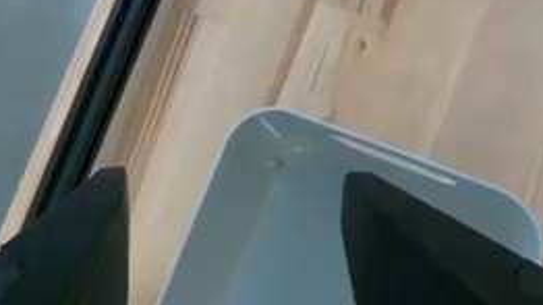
The point at [297, 210] nearer to the lens than the point at [427, 220]?
Answer: nope
How far does the point at [214, 146] lie from the point of view of this shot?
Answer: About 0.40 m from the camera.
please estimate depth for the point at [117, 142]
Answer: 0.41 m from the camera.
Depth to the point at [537, 173], please.
Answer: That's 0.35 m.
How far away does the point at [177, 158] sit from the point where this was shot?
Answer: Approximately 0.40 m.
distance the point at [427, 220] and the point at [117, 142]
Answer: Approximately 0.34 m.
Distance of the point at [467, 291] relative to the point at [214, 146]?
Answer: Straight line: 0.33 m.
Please estimate how far the point at [297, 210] lies from the point at [537, 173].
Answer: That's roughly 0.12 m.
